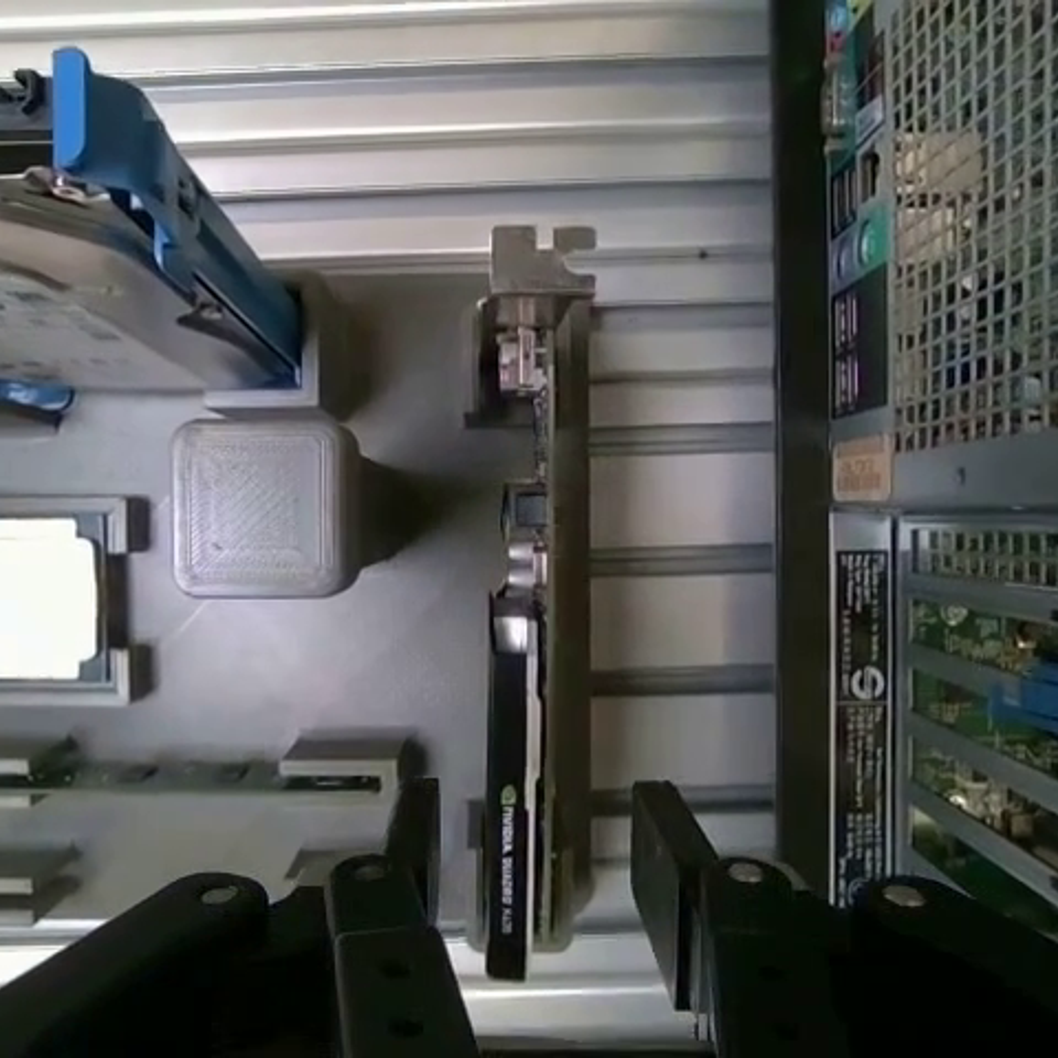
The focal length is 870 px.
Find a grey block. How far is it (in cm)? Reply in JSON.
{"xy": [261, 503], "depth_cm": 13.8}
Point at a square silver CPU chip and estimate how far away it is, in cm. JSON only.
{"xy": [31, 607], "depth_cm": 26.5}
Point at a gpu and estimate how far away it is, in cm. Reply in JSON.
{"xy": [543, 847], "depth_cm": 20.6}
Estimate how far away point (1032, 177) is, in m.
0.162
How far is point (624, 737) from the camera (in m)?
0.284
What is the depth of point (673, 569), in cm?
28.3
